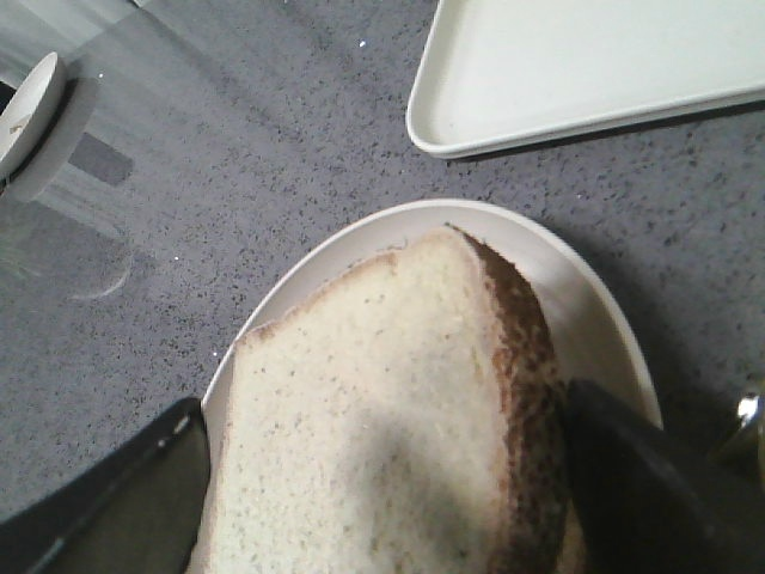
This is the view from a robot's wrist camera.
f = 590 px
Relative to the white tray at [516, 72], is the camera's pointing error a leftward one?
Yes.
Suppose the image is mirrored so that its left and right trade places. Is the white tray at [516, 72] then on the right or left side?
Left.
